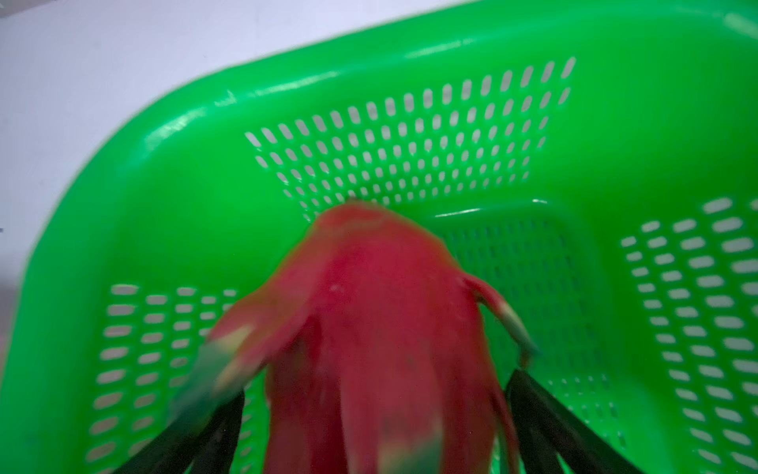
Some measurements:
<question>Is the green basket located at (615, 103) within a 17 cm straight-line reach from the fingertips of the gripper?
A) Yes B) No</question>
<answer>A</answer>
<question>To place the blurred magenta dragon fruit located at (381, 307) at the green basket located at (615, 103), would a person move it down or up in the picture?
A) down B) up</question>
<answer>B</answer>
<question>To bring the blurred magenta dragon fruit located at (381, 307) to the green basket located at (615, 103), is the motion to the right or to the left in the image?
A) right B) left</question>
<answer>A</answer>
